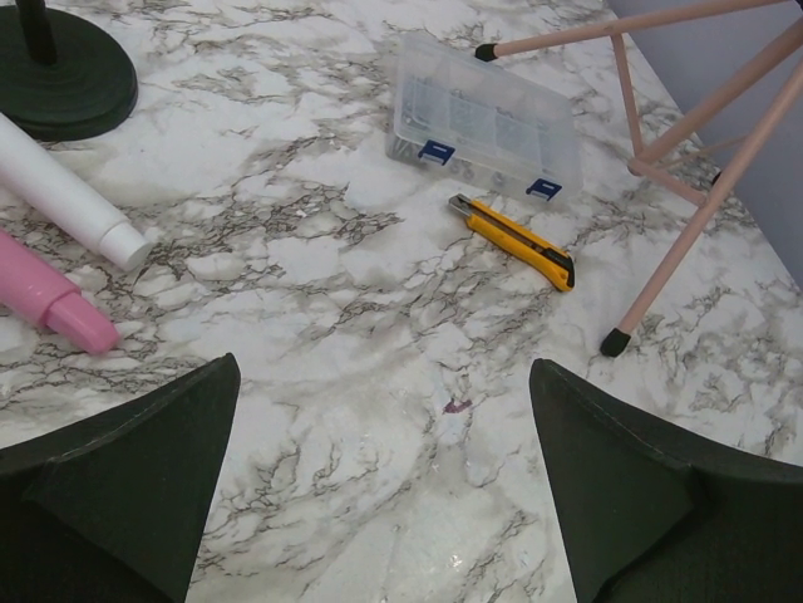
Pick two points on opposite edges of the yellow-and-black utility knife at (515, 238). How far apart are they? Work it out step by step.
Real size ≈ 14.0 cm
Edge pixels: (453, 196), (573, 278)
Size in pixels = √((573 − 453)² + (278 − 196)²) = 145 px
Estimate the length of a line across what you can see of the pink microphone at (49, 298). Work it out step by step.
Real size ≈ 3.1 cm
Edge pixels: (32, 323), (65, 278)
Size in pixels = √((65 − 32)² + (323 − 278)²) = 56 px
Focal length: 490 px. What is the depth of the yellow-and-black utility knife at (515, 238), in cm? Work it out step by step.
Distance = focal length × real size ÷ size in pixels = 490 × 14.0 ÷ 145 = 47.3 cm
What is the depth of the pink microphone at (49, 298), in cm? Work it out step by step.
Distance = focal length × real size ÷ size in pixels = 490 × 3.1 ÷ 56 = 27.1 cm
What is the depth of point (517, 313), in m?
0.451
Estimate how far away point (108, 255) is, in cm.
31.2
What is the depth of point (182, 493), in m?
0.112
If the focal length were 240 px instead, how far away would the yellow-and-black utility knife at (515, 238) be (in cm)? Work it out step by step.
Distance = focal length × real size ÷ size in pixels = 240 × 14.0 ÷ 145 = 23.2 cm
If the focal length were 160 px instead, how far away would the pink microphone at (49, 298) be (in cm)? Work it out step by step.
Distance = focal length × real size ÷ size in pixels = 160 × 3.1 ÷ 56 = 8.9 cm
